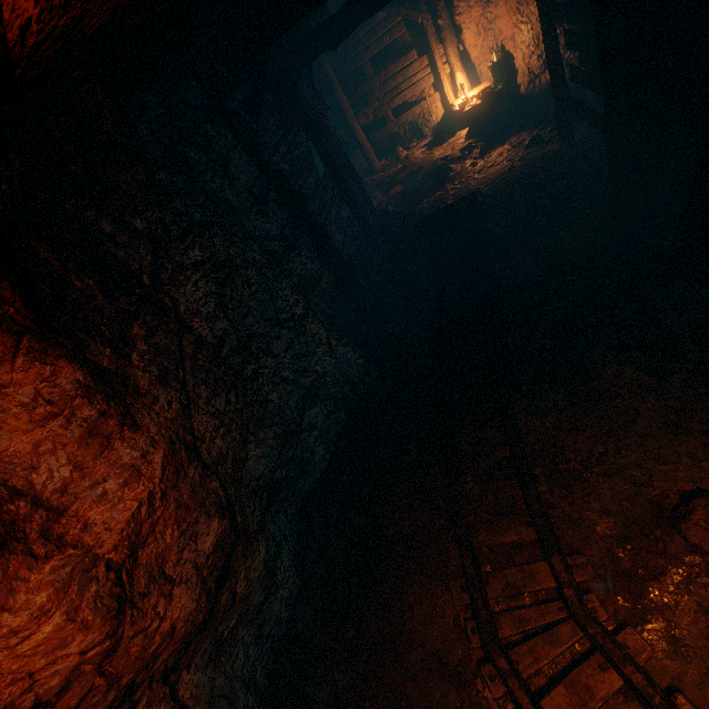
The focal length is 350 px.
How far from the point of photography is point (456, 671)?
300 cm

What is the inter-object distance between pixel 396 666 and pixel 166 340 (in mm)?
3666

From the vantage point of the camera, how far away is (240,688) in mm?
3258

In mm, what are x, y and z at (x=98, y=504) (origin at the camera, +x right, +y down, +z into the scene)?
(-1649, 965, 2279)

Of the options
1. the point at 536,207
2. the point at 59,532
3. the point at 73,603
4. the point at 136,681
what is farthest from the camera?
the point at 536,207

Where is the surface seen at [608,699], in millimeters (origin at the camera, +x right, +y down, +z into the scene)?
(1766, 2397, 2463)

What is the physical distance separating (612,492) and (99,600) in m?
3.89

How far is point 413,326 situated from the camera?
244 inches

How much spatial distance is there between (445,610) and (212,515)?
2.28m

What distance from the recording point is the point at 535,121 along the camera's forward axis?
338 inches

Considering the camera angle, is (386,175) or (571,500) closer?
(571,500)

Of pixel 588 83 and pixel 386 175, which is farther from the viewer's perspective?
pixel 386 175

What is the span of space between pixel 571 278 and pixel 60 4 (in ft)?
17.9

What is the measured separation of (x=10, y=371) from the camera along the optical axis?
196cm

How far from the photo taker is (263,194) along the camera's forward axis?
4.98m

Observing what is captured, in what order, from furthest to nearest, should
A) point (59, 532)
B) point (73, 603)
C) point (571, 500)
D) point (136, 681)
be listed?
point (571, 500)
point (136, 681)
point (59, 532)
point (73, 603)

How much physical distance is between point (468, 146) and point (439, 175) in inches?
41.4

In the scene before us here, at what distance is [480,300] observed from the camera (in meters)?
5.46

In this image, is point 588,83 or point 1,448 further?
point 588,83

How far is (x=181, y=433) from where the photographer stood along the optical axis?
315 centimetres

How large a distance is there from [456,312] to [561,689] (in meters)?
4.36

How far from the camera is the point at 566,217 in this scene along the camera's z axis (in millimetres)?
5746

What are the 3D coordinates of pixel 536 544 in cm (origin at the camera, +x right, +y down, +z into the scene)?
(162, 169, 316)
